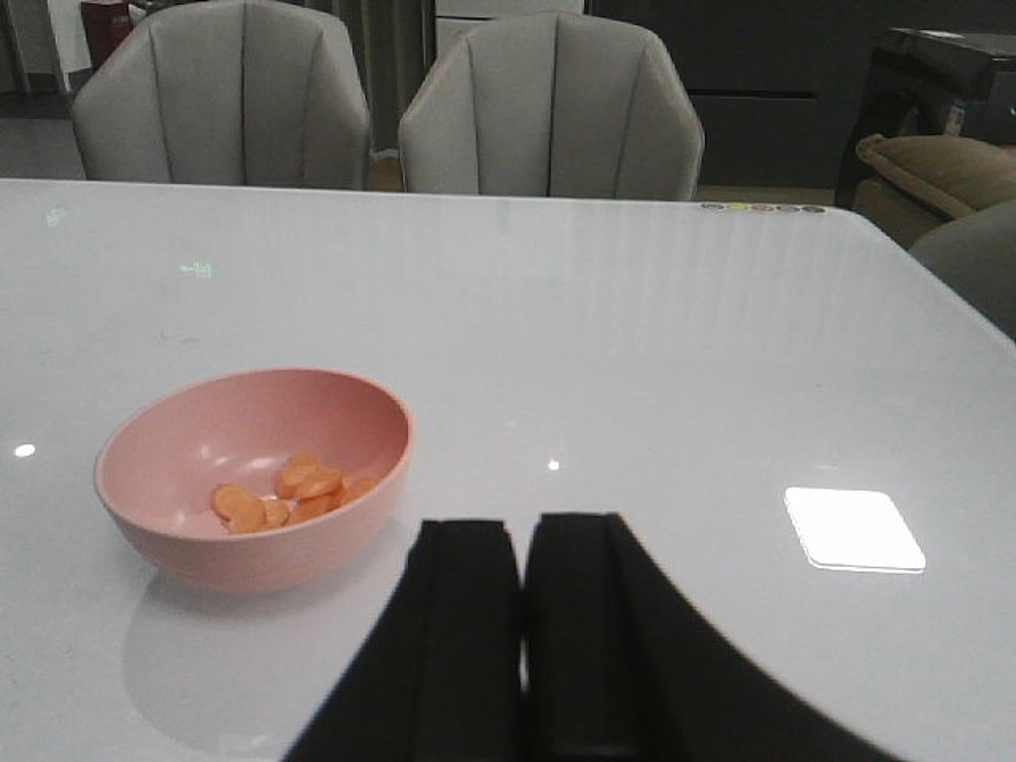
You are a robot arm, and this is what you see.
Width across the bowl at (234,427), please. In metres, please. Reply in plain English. The physical width of the bowl at (234,427) comes out to 0.126 metres.
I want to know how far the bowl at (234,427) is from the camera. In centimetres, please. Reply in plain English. The estimated depth of the bowl at (234,427) from the camera is 40.5 centimetres.
